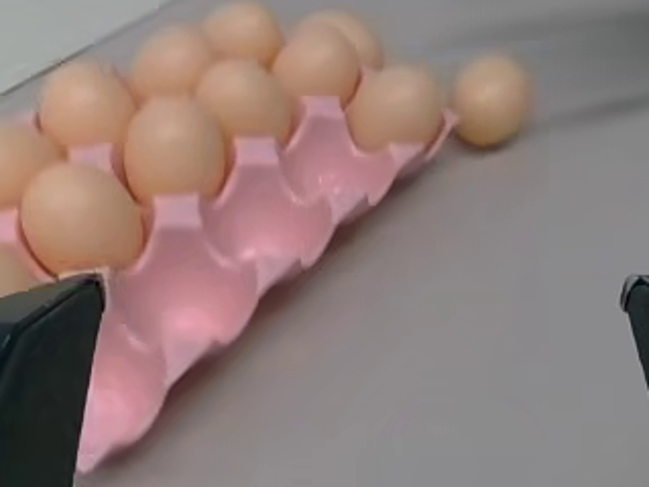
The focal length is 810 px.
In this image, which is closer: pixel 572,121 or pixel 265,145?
Should be pixel 265,145.
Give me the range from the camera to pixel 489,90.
Maybe 36.4 cm.
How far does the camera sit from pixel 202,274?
Somewhere near 26.8 cm.
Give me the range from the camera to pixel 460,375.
It's roughly 27.3 cm from the lens.
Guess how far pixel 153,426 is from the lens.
24.9 cm from the camera.
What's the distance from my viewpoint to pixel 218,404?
Its depth is about 25.7 cm.
